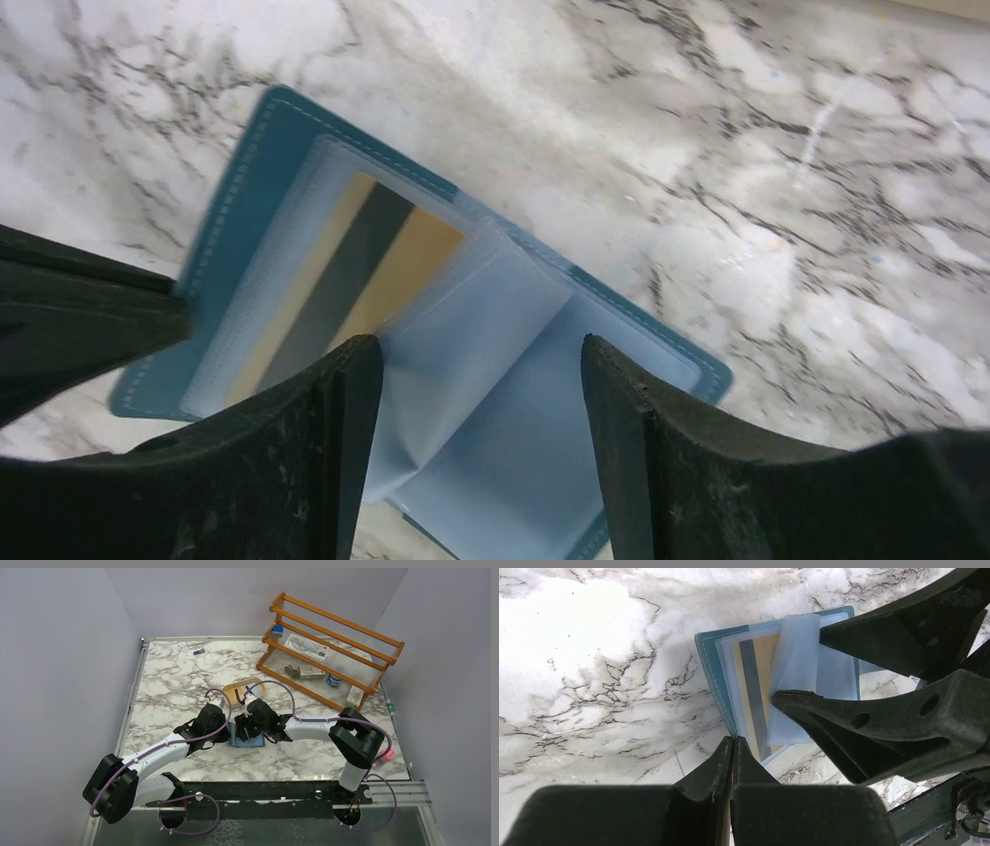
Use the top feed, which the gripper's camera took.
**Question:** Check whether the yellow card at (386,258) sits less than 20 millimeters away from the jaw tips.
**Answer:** No.

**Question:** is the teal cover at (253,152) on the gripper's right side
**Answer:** No.

